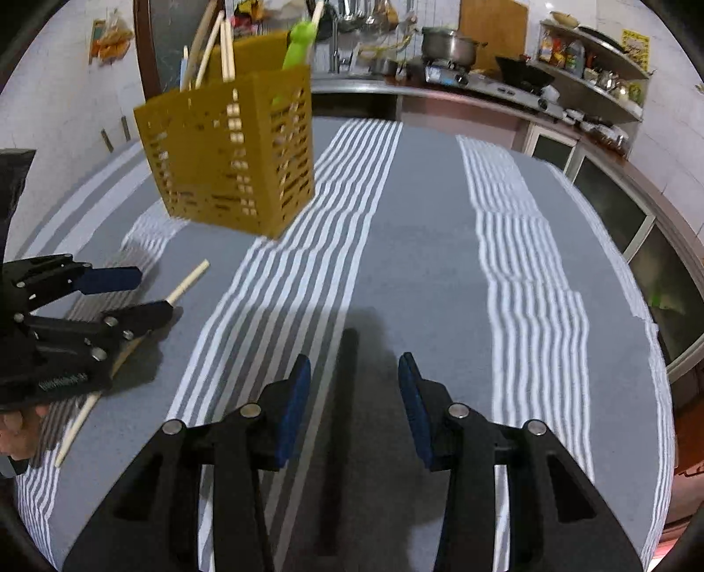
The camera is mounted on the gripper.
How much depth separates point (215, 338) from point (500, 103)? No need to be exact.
61 cm
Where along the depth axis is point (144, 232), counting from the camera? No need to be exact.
23 cm
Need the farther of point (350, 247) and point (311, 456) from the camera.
point (350, 247)
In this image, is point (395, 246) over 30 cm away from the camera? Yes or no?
no
